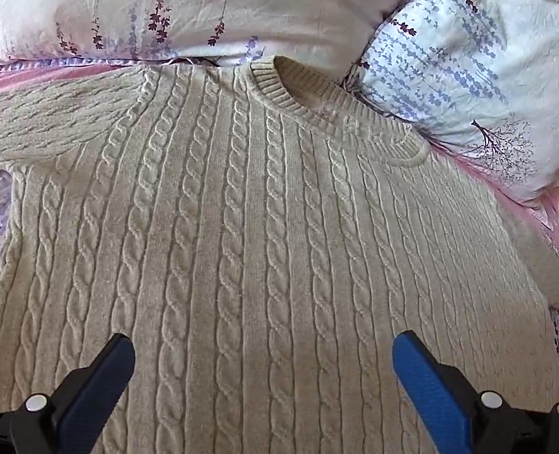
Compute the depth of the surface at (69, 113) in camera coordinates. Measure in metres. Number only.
0.202
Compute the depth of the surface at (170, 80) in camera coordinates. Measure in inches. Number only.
9.9
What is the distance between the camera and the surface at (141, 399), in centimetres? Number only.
11.2
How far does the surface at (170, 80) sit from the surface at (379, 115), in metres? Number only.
0.234
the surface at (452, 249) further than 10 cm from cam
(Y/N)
Y
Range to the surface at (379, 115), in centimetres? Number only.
34.2
